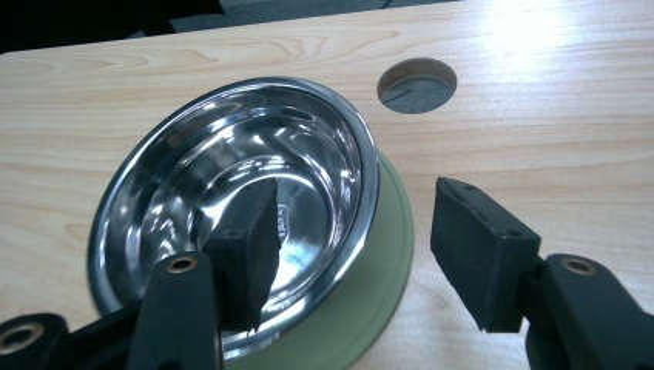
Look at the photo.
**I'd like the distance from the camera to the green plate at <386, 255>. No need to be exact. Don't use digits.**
One hundred fifty-nine millimetres.

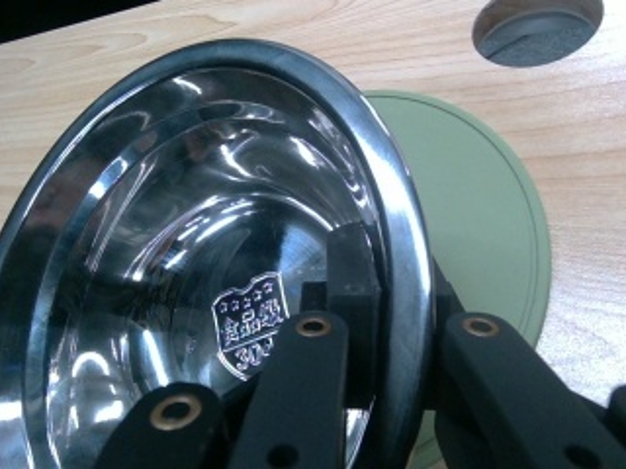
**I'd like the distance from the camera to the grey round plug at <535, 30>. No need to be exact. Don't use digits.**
One hundred eighty-six millimetres.

